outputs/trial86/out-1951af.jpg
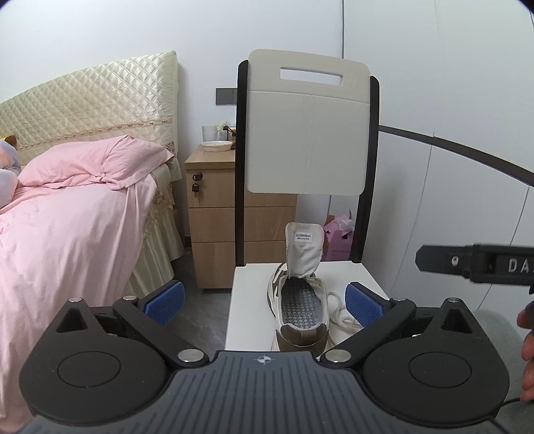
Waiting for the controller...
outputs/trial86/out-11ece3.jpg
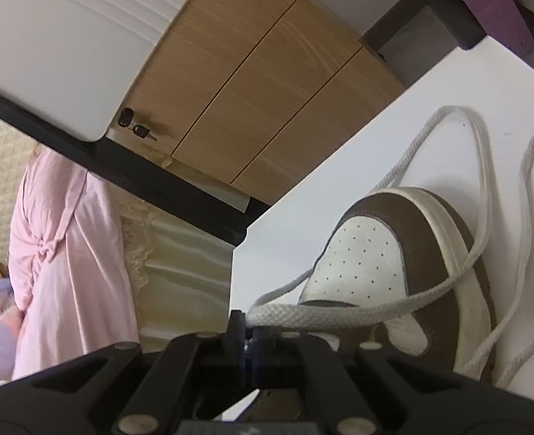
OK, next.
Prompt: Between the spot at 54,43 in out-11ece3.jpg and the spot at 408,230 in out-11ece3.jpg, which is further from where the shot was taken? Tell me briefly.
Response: The spot at 54,43 in out-11ece3.jpg, it's more distant.

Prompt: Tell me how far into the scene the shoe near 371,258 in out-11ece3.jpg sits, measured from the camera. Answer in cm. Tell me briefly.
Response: The shoe near 371,258 in out-11ece3.jpg sits about 18 cm away.

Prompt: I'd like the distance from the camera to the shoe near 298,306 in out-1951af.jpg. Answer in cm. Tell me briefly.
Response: Maybe 38 cm.

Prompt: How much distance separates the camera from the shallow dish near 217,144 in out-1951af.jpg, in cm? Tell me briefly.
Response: I'd say 102 cm.

